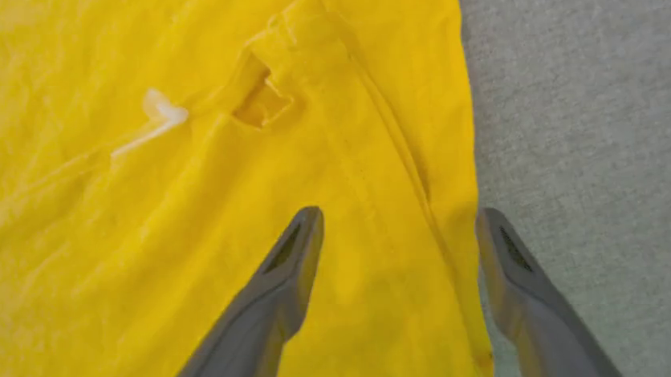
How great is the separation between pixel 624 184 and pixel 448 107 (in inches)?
2.16

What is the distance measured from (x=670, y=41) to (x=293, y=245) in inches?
4.68

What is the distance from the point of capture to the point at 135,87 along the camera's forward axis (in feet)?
0.469

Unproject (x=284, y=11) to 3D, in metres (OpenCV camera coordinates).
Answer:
(-0.016, -0.055, 0.123)

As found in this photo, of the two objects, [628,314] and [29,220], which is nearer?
[628,314]

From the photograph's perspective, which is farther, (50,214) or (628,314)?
(50,214)

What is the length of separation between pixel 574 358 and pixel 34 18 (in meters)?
0.204

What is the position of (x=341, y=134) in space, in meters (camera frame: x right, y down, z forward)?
(0.002, -0.016, 0.119)

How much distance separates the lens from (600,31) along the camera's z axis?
102 millimetres

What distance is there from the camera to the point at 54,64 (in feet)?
0.506

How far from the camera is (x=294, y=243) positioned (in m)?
0.094

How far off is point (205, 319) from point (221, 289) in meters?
0.011

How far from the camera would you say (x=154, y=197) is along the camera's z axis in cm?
13.8

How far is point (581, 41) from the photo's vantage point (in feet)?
0.340

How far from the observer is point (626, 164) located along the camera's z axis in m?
0.099

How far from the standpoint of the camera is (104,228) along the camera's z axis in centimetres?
14.2

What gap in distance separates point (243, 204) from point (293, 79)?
0.137 ft

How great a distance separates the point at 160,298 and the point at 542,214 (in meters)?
0.120

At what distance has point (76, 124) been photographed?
0.149 metres

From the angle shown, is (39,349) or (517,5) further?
(39,349)

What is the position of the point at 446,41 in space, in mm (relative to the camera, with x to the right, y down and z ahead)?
(33, -45, 114)
